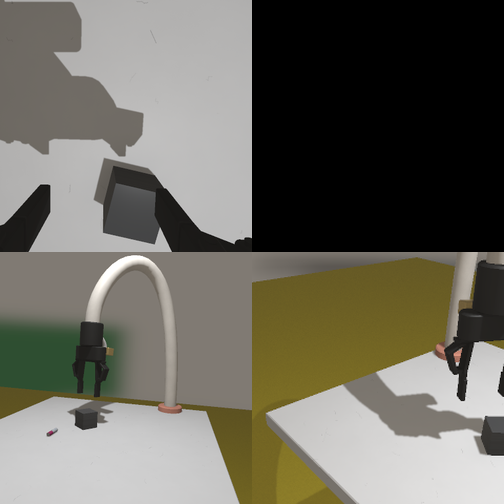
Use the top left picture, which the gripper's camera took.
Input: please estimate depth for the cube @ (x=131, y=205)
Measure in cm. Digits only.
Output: 16.9
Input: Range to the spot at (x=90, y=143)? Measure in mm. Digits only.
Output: 206
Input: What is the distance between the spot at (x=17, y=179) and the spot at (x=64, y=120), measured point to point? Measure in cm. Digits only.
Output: 8.5
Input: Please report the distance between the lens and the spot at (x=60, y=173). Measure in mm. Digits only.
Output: 206
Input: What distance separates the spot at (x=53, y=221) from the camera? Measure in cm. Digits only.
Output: 21.1
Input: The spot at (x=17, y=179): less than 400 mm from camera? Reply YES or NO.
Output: YES
